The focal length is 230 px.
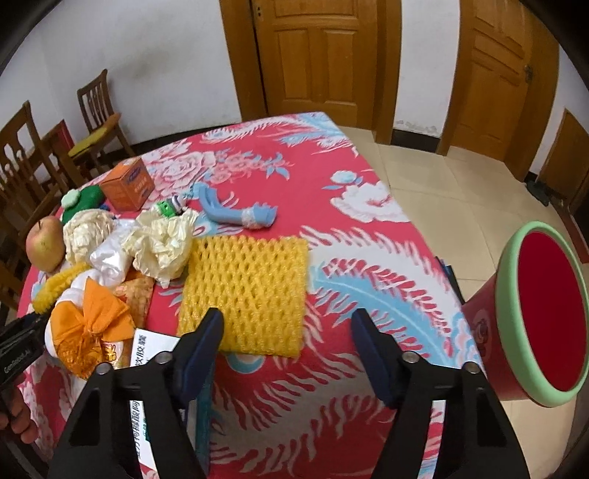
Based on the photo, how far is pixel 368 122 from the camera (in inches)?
53.66

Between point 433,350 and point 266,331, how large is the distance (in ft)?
0.336

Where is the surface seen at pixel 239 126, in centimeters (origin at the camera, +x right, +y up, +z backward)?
(-8.0, 20.0, -31.8)

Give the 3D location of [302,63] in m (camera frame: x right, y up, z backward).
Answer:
(0.089, 1.253, -1.123)

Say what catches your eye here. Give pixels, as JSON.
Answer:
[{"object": "yellow foam nets", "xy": [246, 295]}]

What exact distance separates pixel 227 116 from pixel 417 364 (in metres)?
1.639

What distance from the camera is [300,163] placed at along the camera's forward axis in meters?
0.232

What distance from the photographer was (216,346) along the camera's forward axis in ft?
0.337

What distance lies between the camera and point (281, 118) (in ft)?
1.045

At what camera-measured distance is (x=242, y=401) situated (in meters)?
0.107

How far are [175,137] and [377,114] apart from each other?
58.45 inches

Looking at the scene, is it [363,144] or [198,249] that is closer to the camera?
[198,249]

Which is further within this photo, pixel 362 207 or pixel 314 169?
pixel 314 169

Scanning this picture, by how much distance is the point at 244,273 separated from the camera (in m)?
0.141

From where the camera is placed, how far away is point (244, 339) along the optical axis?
121mm

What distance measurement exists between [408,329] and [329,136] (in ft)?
0.808

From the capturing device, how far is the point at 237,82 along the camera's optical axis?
3.569ft

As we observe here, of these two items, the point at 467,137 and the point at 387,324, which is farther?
the point at 467,137
